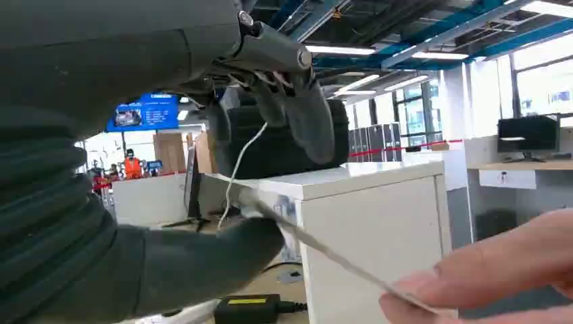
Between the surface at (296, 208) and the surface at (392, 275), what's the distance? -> It comes to 14.6cm.
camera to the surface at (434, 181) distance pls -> It's about 36.1cm away.
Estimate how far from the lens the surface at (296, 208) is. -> Maybe 29.9cm.
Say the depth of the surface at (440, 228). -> It's roughly 36.6cm from the lens.
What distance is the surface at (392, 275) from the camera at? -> 33.8cm, roughly.
